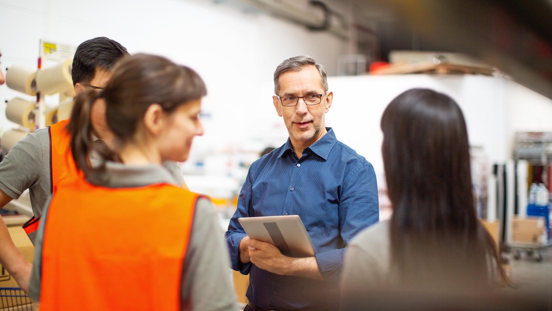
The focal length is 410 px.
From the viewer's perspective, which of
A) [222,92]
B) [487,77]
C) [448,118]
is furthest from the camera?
[222,92]

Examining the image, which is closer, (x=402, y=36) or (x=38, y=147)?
(x=402, y=36)

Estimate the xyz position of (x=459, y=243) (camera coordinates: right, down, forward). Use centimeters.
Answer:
(25, 12, 56)

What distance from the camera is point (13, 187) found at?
127 centimetres

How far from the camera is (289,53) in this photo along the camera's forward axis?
665 centimetres

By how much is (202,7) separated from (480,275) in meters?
5.49

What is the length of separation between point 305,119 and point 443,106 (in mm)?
892

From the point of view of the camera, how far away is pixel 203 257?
2.34 feet

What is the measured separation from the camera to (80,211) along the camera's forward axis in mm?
769

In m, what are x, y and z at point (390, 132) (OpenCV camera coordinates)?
(0.21, -0.04, 0.76)

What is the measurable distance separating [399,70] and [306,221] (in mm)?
3611

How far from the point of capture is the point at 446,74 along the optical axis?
1.29m

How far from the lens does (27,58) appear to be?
119 inches

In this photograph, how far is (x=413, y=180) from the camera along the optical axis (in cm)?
71

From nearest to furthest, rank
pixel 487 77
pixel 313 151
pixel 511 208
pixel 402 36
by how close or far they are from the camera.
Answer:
pixel 402 36, pixel 487 77, pixel 313 151, pixel 511 208

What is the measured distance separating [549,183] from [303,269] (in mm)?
4576

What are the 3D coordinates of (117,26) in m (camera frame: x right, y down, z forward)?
(-1.59, -1.30, 4.17)

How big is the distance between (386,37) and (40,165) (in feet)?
4.24

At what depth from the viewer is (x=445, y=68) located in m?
0.62

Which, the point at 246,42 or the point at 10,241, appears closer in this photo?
the point at 10,241

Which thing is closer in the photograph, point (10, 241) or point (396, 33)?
point (396, 33)

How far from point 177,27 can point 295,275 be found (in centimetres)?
434

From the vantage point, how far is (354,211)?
4.63ft
